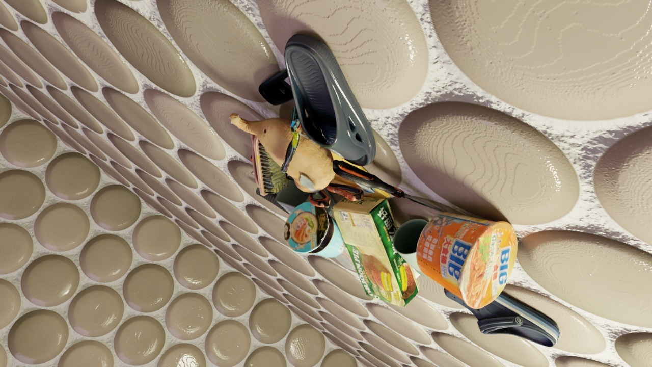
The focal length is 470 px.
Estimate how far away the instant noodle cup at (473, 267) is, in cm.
79.5
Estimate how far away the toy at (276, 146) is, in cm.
88.9
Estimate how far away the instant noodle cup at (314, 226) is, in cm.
102.0
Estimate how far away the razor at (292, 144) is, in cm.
80.9
